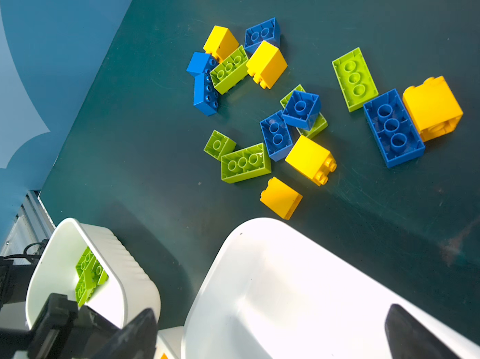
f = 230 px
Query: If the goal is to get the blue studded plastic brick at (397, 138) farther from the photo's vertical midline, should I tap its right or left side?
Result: Left
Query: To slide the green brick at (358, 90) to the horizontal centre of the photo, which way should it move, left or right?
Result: Left
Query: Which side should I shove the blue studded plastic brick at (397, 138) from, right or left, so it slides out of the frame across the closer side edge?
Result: Left
